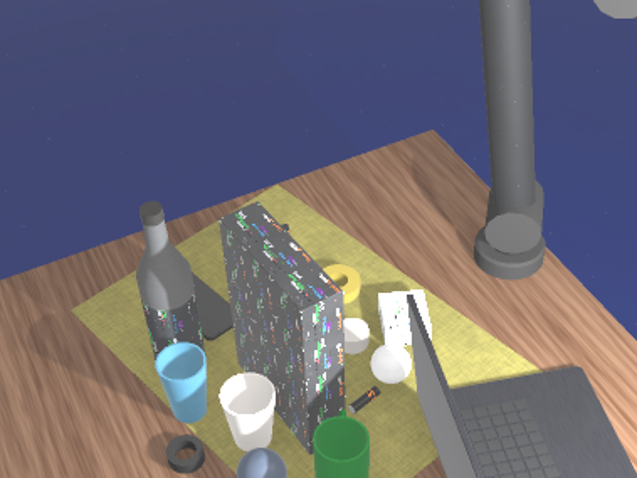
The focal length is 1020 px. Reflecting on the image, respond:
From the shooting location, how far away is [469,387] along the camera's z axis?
1.439 meters

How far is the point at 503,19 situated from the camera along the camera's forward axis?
133.0 centimetres

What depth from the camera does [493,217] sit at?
1.538 meters

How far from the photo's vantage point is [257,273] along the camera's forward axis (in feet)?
4.117

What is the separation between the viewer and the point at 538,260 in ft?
5.236

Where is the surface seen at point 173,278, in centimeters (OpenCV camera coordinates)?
(-19.3, 5.3, 135.1)

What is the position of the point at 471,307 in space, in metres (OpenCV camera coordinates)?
(0.231, 0.105, 1.569)

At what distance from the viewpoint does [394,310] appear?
1.525 m

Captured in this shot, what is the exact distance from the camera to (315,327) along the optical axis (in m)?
1.210

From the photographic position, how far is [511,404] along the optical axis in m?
1.414

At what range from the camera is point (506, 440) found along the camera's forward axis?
4.500 ft
